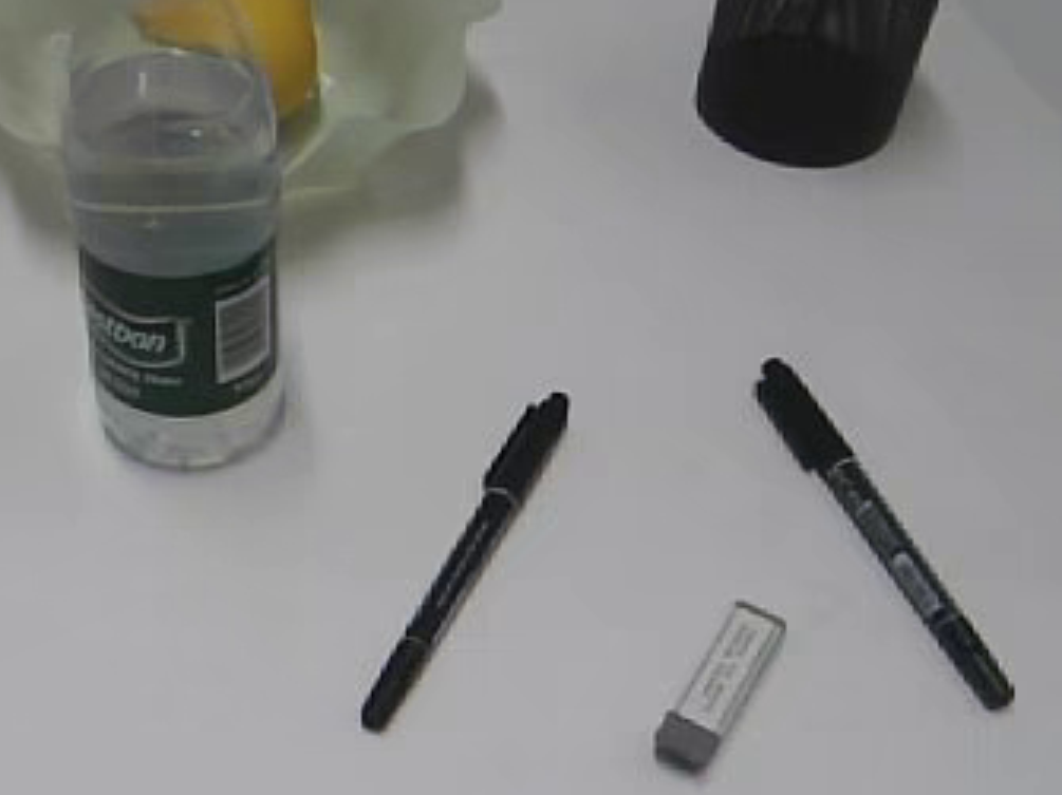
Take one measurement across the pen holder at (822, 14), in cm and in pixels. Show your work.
Real size ≈ 7.4 cm
Opposite edges: (716, 5), (917, 53)
Size in pixels = √((917 − 716)² + (53 − 5)²) = 207 px
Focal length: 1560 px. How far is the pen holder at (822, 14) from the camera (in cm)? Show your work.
Distance from the camera = focal length × real size ÷ size in pixels = 1560 × 7.4 ÷ 207 = 55.8 cm
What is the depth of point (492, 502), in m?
0.47
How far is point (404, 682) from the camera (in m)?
0.43
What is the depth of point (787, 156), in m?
0.59
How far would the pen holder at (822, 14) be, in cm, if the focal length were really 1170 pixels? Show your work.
Distance from the camera = focal length × real size ÷ size in pixels = 1170 × 7.4 ÷ 207 = 41.8 cm
